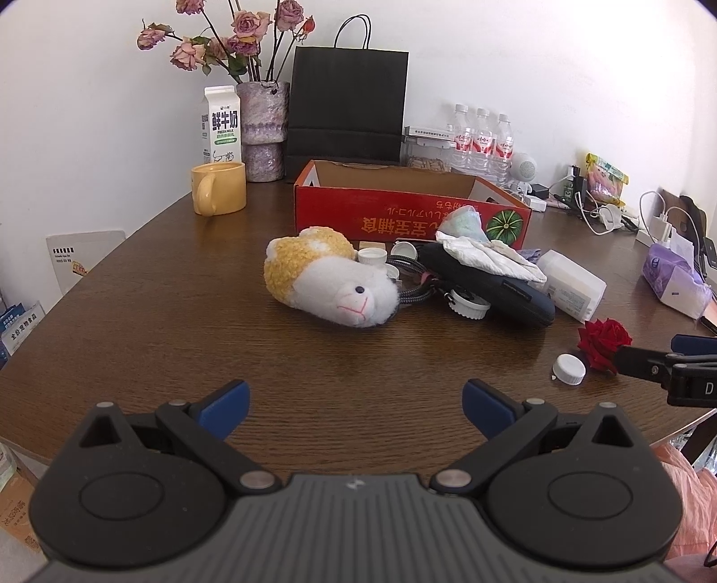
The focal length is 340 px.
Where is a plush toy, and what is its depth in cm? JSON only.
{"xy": [312, 272], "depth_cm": 25.5}
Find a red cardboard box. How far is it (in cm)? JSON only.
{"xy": [367, 203], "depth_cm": 40.4}
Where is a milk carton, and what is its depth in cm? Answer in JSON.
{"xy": [220, 106], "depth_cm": 56.6}
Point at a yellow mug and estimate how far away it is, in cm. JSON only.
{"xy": [220, 183], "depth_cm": 47.7}
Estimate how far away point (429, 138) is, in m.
0.635
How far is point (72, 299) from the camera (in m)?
0.275
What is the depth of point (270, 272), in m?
0.270
